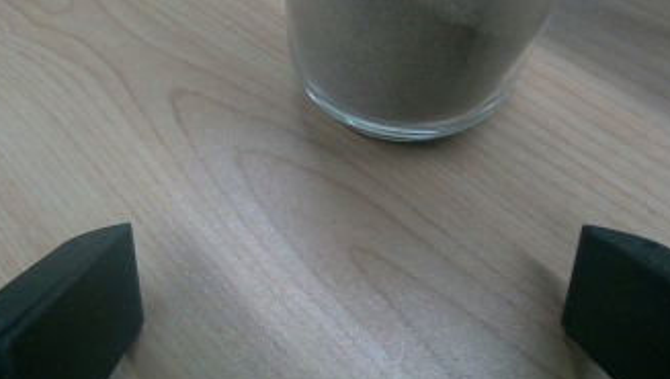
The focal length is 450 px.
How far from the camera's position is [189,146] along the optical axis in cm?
11.2

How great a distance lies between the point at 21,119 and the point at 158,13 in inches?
1.98

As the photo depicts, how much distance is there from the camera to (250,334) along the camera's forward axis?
0.090m

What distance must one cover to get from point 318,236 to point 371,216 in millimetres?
13

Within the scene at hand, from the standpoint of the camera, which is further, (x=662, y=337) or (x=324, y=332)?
(x=324, y=332)

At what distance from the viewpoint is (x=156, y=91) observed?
0.120 m

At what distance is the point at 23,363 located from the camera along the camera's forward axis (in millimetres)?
51

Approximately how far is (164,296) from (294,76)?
6.7 cm

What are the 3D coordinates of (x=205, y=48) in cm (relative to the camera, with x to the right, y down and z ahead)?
(-3.7, -4.1, 12.8)

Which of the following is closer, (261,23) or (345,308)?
(345,308)

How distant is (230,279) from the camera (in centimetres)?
9.5

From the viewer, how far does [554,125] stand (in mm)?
119

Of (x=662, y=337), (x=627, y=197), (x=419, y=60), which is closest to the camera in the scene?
(x=662, y=337)

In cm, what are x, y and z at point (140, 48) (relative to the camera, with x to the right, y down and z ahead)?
(-5.6, -4.1, 12.8)

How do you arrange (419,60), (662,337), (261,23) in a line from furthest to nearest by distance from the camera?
1. (261,23)
2. (419,60)
3. (662,337)

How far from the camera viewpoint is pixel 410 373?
87 millimetres

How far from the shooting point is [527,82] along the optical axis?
0.126 m

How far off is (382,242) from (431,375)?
0.097 ft

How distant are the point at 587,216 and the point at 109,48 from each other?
0.134 m

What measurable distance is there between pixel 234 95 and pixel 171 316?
0.060 m

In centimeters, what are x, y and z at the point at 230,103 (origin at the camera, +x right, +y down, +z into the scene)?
(-2.8, -2.3, 11.9)

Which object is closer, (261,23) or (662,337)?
(662,337)

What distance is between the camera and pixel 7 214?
0.331 feet
